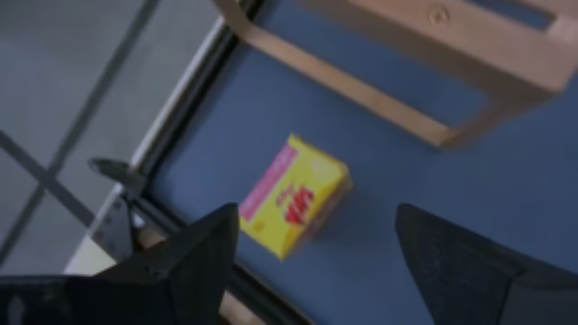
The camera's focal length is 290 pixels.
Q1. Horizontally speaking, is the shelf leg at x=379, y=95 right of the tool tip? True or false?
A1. True

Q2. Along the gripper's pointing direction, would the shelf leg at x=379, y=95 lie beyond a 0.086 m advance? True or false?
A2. True

